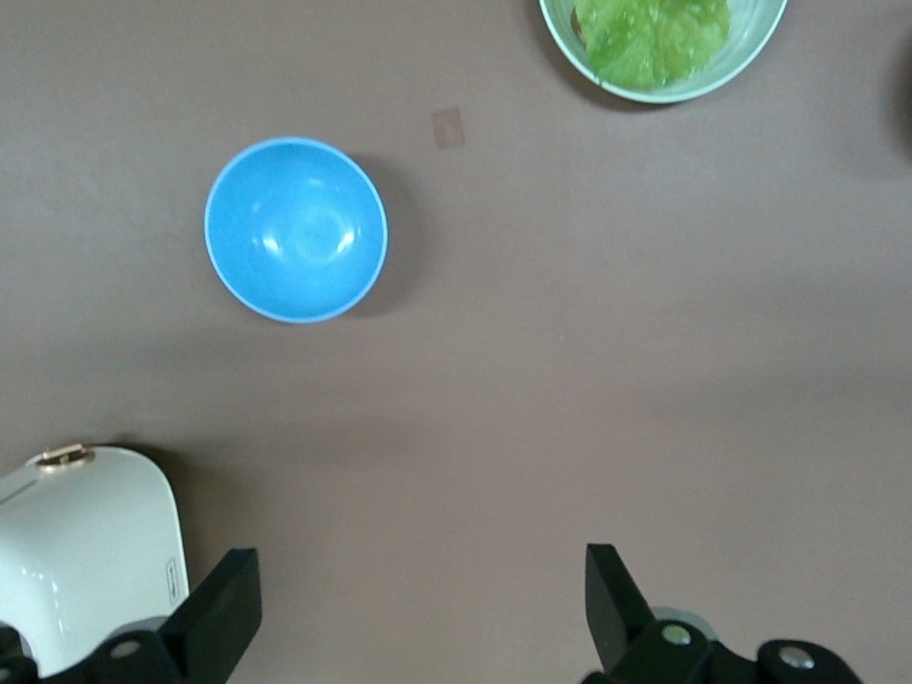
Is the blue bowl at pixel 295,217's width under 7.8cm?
Nope.
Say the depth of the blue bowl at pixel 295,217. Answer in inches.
Roughly 17.9in from the viewpoint.
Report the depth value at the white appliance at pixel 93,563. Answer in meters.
0.387m or so.
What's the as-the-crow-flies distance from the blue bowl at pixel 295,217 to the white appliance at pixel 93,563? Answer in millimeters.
Estimated: 296mm.
